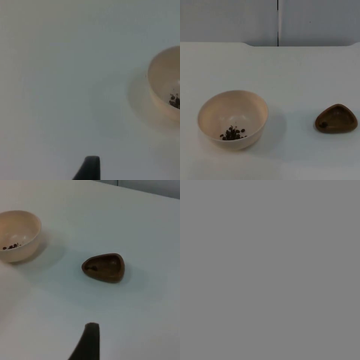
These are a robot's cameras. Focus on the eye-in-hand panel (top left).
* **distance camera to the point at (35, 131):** 0.457m
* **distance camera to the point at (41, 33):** 0.619m
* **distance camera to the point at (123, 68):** 0.539m
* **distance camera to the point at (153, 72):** 0.459m
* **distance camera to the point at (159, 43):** 0.579m
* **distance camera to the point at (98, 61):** 0.555m
